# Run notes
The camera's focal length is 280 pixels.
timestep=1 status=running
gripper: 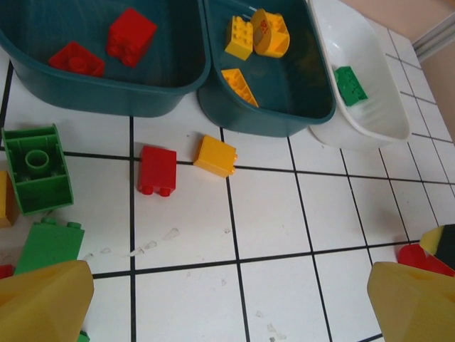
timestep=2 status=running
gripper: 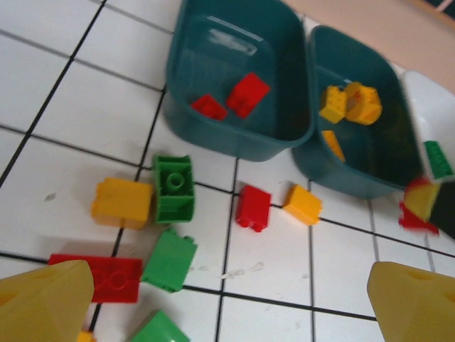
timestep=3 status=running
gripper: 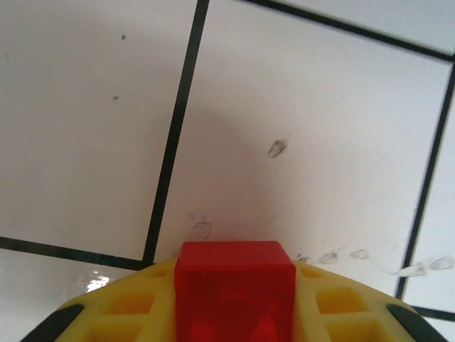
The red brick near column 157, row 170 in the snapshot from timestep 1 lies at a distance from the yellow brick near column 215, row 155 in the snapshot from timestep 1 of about 6.4cm.
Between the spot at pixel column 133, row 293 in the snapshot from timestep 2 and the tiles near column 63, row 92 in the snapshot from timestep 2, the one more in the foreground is the spot at pixel column 133, row 293 in the snapshot from timestep 2.
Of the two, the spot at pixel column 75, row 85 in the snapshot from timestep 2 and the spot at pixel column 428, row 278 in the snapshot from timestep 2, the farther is the spot at pixel column 75, row 85 in the snapshot from timestep 2.
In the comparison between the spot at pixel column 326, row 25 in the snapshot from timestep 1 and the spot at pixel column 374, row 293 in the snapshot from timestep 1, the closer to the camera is the spot at pixel column 374, row 293 in the snapshot from timestep 1.
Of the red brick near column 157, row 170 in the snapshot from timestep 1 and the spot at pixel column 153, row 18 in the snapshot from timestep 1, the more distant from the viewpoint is the spot at pixel column 153, row 18 in the snapshot from timestep 1.
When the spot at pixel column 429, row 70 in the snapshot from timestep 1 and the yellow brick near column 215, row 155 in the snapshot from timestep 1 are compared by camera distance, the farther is the spot at pixel column 429, row 70 in the snapshot from timestep 1.
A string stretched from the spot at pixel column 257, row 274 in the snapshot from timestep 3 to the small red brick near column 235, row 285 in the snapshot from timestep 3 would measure 0.6cm.
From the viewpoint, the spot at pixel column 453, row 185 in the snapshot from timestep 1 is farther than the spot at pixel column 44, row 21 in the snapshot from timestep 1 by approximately 28.8cm.
